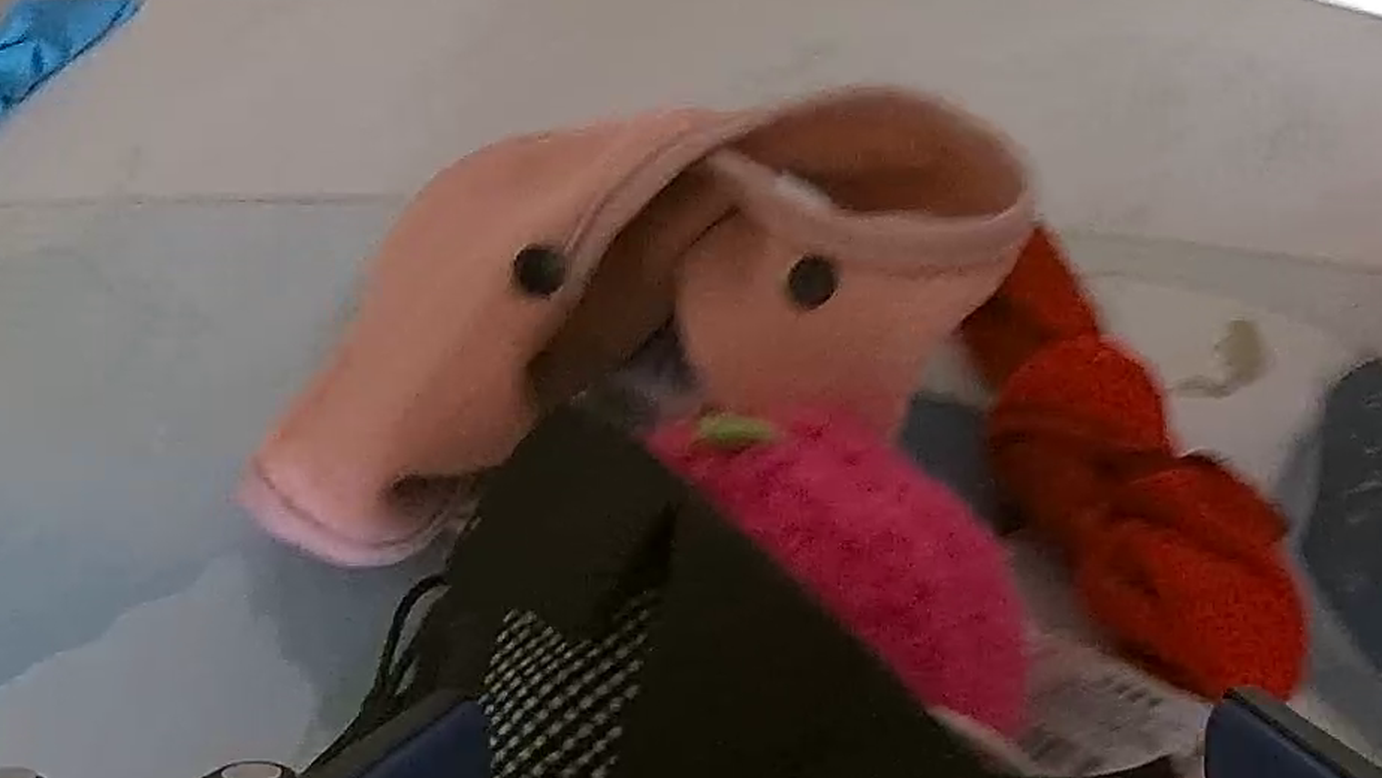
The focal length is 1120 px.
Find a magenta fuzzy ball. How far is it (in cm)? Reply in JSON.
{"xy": [848, 519], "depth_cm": 19.4}
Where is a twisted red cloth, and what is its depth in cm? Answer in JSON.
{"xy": [1164, 540], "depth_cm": 25.7}
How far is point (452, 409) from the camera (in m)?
0.242
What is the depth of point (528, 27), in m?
0.499
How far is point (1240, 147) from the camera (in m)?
0.475
